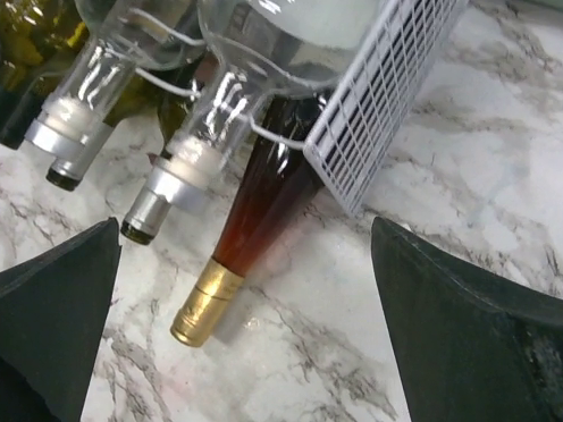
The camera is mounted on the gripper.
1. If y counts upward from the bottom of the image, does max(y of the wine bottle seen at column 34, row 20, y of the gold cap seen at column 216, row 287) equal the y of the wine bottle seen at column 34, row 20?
yes
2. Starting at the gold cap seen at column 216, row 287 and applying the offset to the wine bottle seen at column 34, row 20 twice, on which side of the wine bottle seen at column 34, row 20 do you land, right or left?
left
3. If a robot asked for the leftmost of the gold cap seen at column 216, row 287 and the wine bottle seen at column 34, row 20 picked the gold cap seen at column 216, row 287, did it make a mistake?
yes
